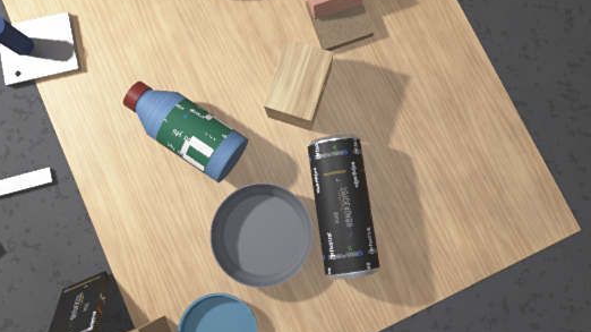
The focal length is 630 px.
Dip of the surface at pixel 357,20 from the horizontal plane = 0°
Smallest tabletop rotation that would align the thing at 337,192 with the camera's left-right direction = 82°
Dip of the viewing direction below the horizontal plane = 84°
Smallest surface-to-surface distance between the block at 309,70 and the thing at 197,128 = 3 centimeters
